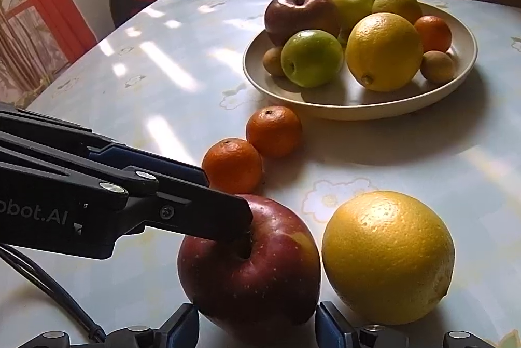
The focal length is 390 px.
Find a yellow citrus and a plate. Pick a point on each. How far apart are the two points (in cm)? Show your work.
Yellow citrus: at (388, 254), depth ≈ 14.1 cm
Plate: at (348, 92), depth ≈ 28.5 cm
Offset in the image plane ≈ 11.4 cm
Depth offset = 28.5 - 14.1 = 14.4 cm
Straight-line distance = sqrt(offset in the image plane^2 + depth offset^2) = sqrt(11.4^2 + 14.4^2) = 18.4 cm
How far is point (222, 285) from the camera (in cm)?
13.1
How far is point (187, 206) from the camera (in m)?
0.13
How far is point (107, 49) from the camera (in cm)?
52.2
